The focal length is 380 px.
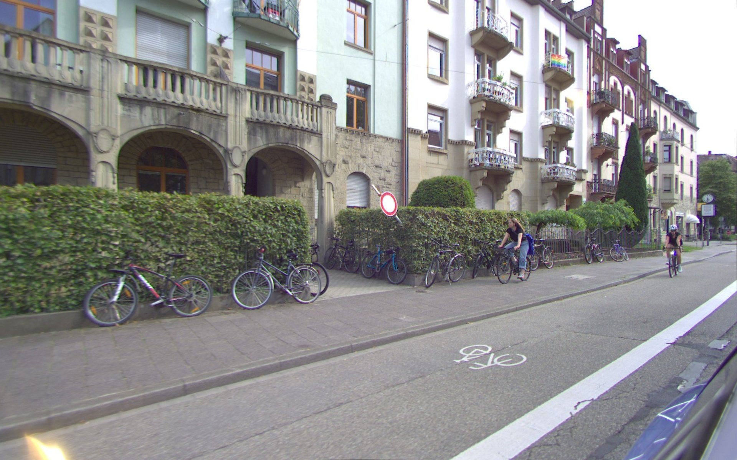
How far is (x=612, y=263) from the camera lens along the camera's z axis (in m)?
15.2

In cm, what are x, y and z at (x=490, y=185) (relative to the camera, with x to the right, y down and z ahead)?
(713, -218, 2145)

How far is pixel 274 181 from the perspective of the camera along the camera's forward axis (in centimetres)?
1310

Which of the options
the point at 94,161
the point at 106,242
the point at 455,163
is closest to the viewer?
the point at 106,242

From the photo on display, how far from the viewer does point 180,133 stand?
11.2m

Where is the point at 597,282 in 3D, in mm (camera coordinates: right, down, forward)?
(6274, 1470, 10213)

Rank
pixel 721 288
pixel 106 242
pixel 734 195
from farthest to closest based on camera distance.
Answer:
pixel 734 195 > pixel 721 288 > pixel 106 242

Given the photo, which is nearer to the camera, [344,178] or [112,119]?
[112,119]

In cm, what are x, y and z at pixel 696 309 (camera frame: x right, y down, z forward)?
(622, 151, 711)

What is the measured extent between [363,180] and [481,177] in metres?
7.03

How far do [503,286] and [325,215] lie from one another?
590 centimetres

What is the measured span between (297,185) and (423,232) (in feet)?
18.7

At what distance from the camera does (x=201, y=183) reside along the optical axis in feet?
37.9

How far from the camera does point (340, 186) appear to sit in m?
15.3

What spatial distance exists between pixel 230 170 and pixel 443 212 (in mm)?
5989

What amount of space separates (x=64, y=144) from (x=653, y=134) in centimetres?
4765

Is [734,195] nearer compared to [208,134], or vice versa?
[208,134]

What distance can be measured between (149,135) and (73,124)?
88.8 inches

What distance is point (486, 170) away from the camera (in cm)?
1950

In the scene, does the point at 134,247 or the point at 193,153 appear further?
the point at 193,153

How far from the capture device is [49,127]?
9.35 m

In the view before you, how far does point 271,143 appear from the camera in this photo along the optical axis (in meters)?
11.3

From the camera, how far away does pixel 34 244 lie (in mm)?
5102
